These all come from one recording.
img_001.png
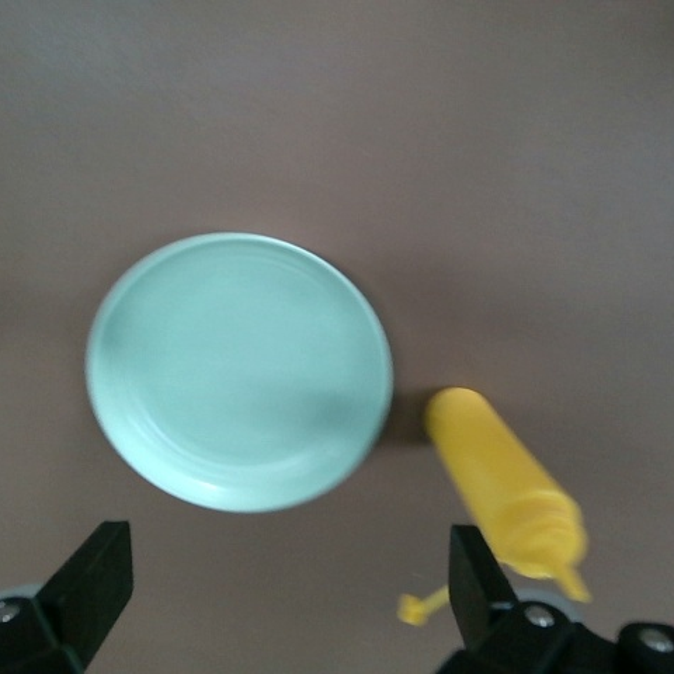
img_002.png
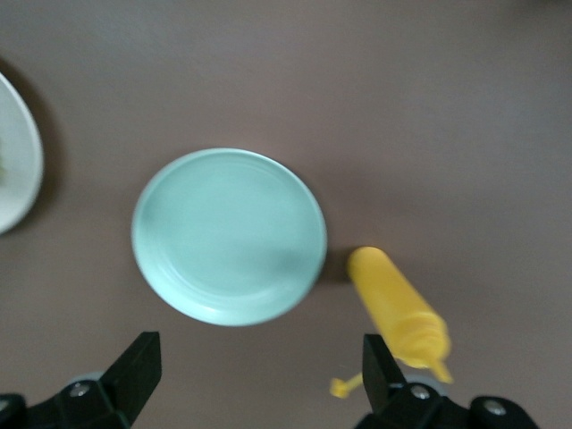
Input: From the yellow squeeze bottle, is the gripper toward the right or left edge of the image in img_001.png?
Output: left
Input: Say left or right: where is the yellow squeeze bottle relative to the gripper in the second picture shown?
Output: right
